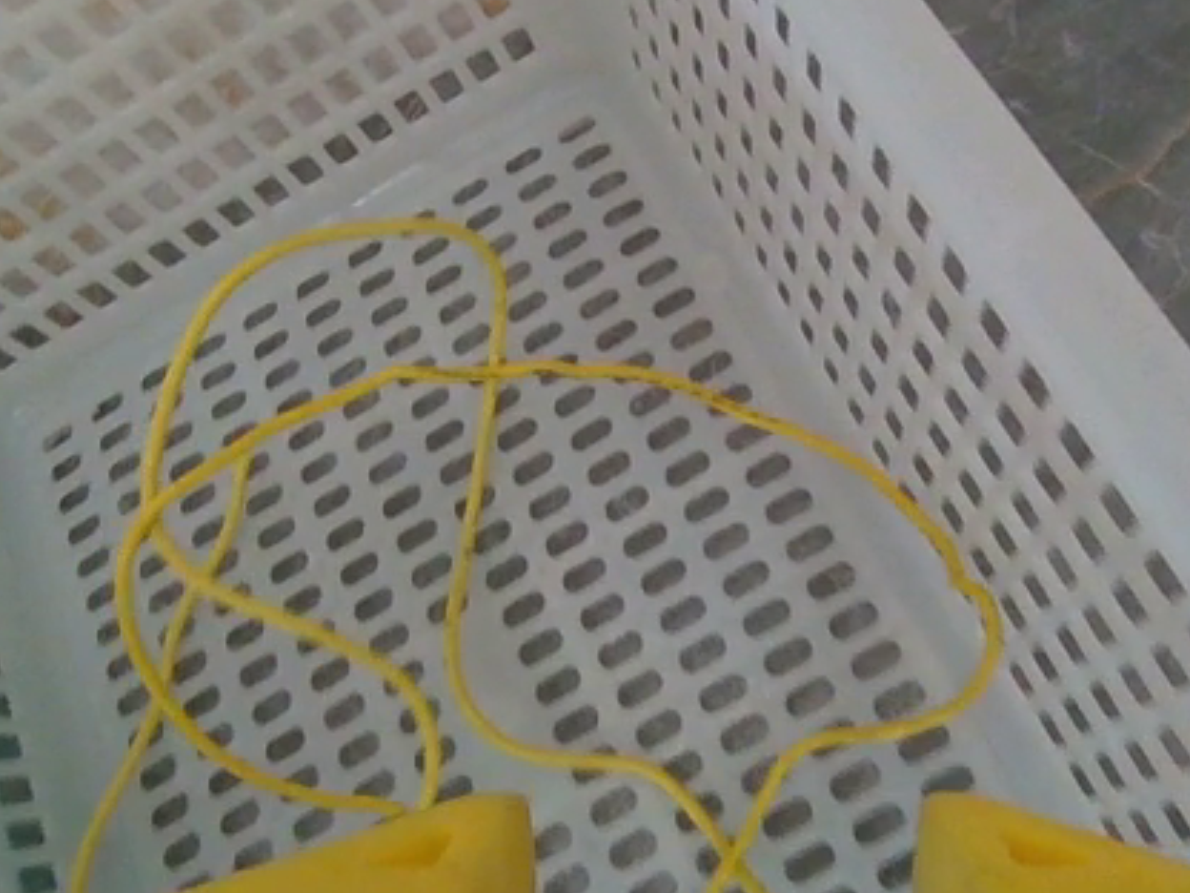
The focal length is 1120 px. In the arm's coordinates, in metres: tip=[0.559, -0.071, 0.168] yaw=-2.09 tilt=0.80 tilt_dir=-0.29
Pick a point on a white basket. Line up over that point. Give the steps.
White basket: at (218, 4)
Spot straight below the gripper: (887, 816)
Gap right in the picture ≈ -0.131 m
Gap up in the picture ≈ 0.168 m
Picture right, in the arm's axes = (cos(yaw), sin(yaw)) = (cos(-2.09), sin(-2.09)) = (-0.496, -0.868)
Picture up, in the arm's axes = (-sin(yaw), cos(yaw)) = (0.868, -0.496)
Move = gap right × picture right + gap up × picture up = -0.131 × (-0.496, -0.868) + 0.168 × (0.868, -0.496) = (0.211, 0.030) m
Goal = tip + move = (0.559, -0.071) + (0.211, 0.030) = (0.770, -0.041) m
Length of the move = √(0.211² + 0.030²) = 0.213 m
Lined up already (within 0.02 m)? 0.213 ≥ 0.02, so no
